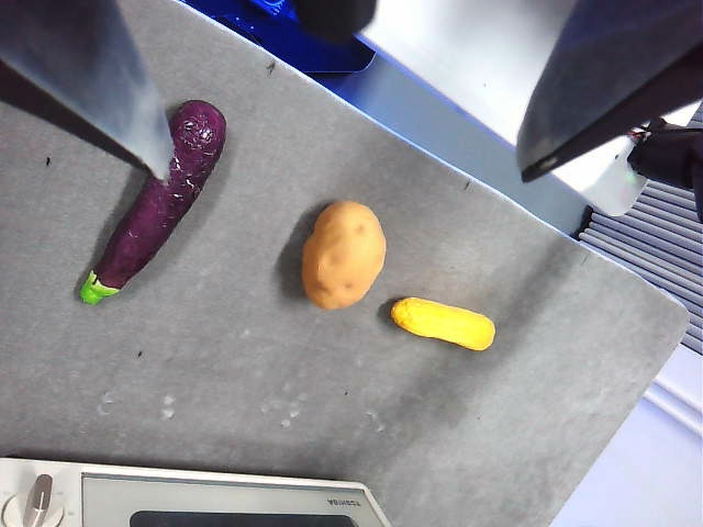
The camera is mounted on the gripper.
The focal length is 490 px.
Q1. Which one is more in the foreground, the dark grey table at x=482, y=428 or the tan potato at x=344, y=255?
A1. tan potato

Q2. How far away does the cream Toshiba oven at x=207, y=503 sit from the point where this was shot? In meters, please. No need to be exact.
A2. 0.42

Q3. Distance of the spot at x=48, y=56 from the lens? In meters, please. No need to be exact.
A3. 0.09

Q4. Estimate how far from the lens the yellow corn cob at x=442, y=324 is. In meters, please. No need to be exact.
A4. 0.49

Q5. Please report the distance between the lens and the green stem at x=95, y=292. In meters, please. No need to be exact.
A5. 0.35

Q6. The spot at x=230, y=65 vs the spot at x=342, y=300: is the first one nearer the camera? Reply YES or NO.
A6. YES

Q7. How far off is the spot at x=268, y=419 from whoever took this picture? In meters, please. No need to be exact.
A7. 0.49

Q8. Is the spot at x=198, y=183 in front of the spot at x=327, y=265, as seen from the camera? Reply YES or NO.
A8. YES

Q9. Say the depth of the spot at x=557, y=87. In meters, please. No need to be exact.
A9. 0.11

